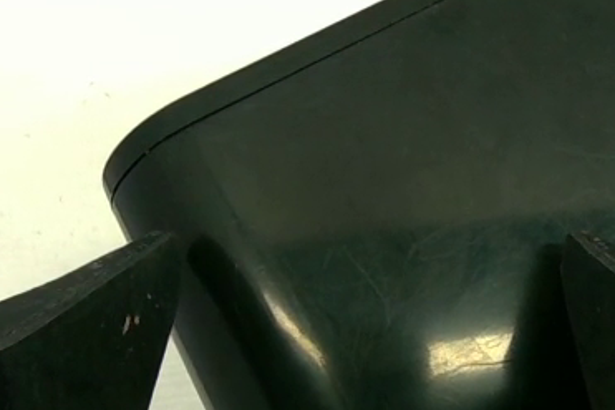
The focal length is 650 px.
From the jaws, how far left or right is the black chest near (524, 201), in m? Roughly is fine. 0.04 meters right
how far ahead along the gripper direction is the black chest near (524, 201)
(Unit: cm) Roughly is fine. 1 centimeter
